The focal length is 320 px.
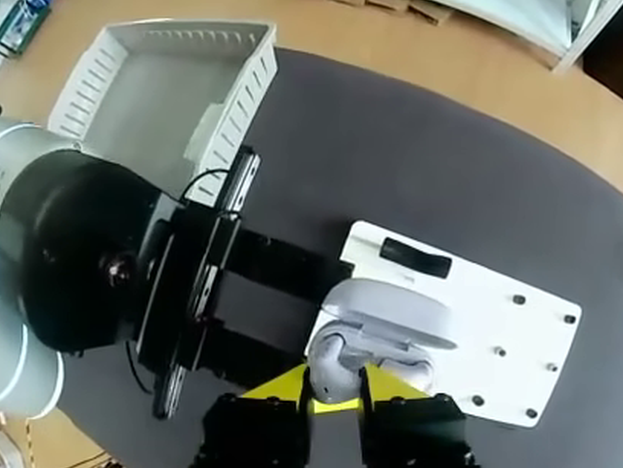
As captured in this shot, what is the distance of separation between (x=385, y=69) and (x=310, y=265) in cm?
126.9

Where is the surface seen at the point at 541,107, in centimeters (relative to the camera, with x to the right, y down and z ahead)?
(94.1, -55.4, 103.0)

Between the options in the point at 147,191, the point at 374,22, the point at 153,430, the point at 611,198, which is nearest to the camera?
the point at 147,191

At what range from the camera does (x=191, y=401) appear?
34.0 cm

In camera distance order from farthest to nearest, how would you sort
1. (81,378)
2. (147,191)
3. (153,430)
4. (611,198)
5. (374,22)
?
(374,22)
(81,378)
(153,430)
(611,198)
(147,191)

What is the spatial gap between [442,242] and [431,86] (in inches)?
41.41

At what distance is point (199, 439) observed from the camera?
333mm

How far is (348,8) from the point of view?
4.018 ft

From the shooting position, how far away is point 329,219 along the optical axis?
1.119 feet

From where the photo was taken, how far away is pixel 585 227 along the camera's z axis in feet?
0.95

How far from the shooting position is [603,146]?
3.128ft

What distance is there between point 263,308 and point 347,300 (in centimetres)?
25.3

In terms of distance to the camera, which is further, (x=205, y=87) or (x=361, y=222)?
(x=205, y=87)

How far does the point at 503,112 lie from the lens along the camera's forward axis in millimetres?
1059

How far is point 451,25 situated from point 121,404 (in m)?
1.67

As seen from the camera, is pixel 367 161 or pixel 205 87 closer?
pixel 367 161

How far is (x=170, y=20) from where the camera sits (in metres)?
0.34

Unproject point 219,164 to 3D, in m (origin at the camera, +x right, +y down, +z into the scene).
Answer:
(-0.100, -0.075, 0.333)

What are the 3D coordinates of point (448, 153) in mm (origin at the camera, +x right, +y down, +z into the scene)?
(149, -91, 329)

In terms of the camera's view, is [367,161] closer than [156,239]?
No

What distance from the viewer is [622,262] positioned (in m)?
0.27

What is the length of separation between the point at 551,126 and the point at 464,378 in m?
1.26

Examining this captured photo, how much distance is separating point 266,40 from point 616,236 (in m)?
0.49
